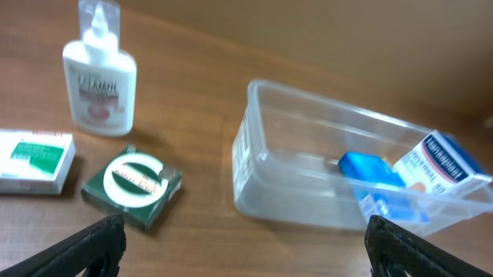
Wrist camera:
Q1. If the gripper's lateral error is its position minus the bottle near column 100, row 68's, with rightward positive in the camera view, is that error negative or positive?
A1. positive

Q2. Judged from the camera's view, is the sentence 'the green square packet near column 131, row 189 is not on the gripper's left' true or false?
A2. false

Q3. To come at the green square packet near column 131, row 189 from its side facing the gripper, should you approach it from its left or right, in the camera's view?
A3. right

